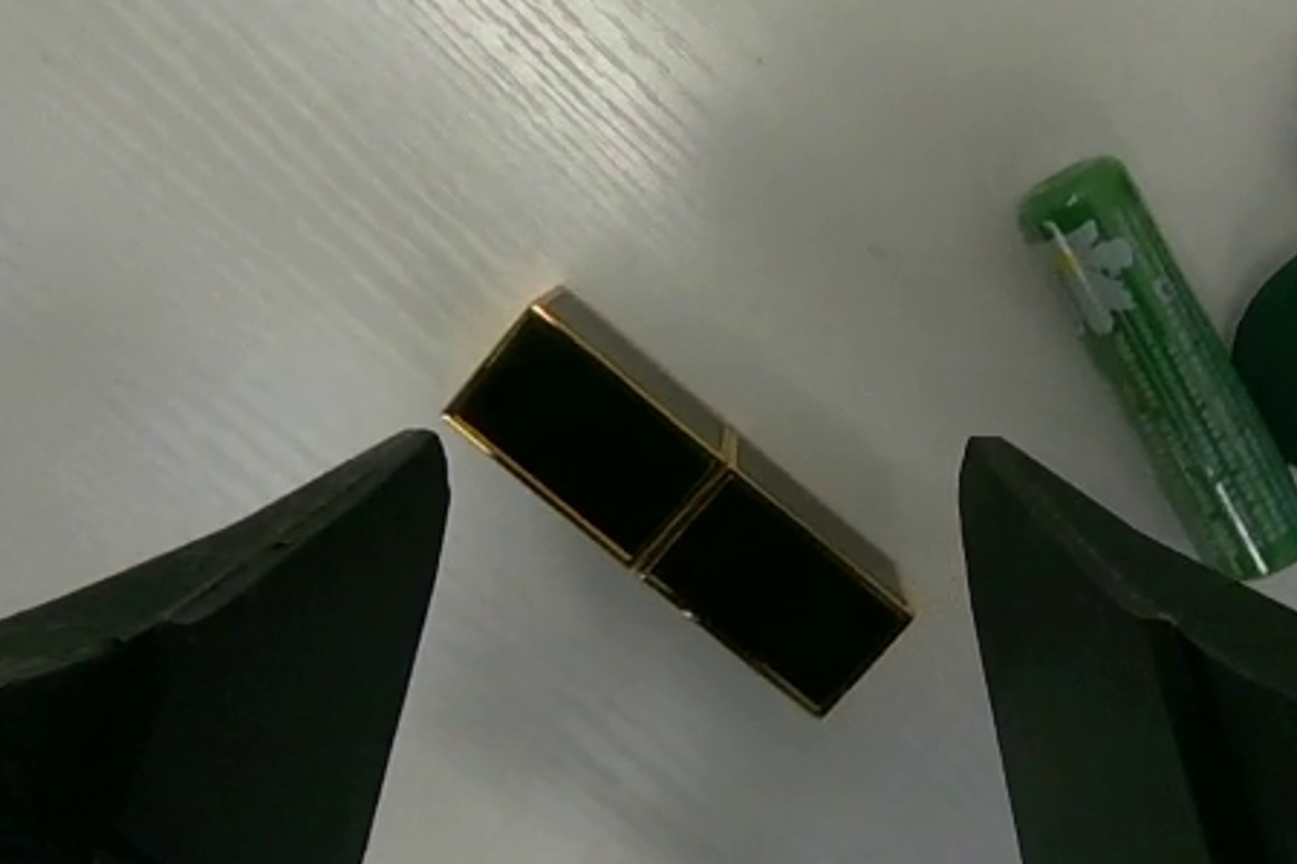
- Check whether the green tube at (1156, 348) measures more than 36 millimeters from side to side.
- no
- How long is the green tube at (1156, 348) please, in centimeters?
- End to end, the green tube at (1156, 348) spans about 6.8 centimeters.
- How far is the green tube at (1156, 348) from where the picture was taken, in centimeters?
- The distance between the lens and the green tube at (1156, 348) is 16.7 centimeters.
